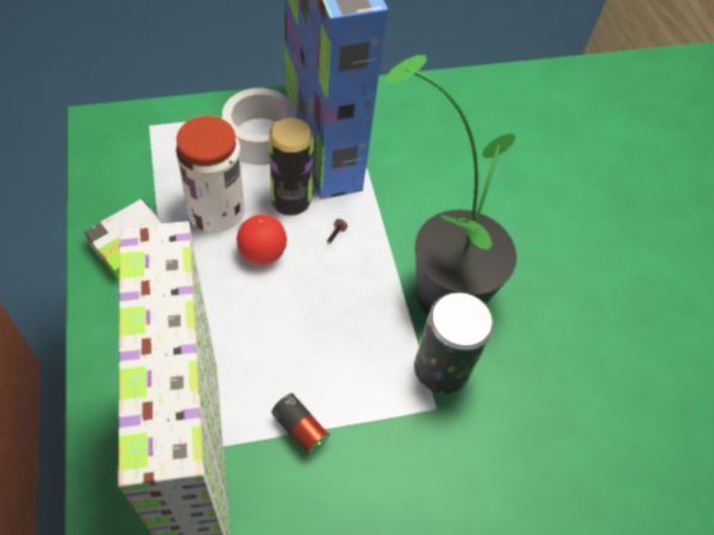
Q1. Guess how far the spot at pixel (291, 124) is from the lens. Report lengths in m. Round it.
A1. 0.86 m

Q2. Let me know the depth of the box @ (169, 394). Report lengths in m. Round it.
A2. 0.51 m

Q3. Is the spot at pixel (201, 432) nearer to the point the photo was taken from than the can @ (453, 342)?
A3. yes

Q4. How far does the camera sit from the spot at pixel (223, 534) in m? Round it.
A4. 0.63 m

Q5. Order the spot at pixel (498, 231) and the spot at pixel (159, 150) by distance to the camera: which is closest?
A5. the spot at pixel (498, 231)

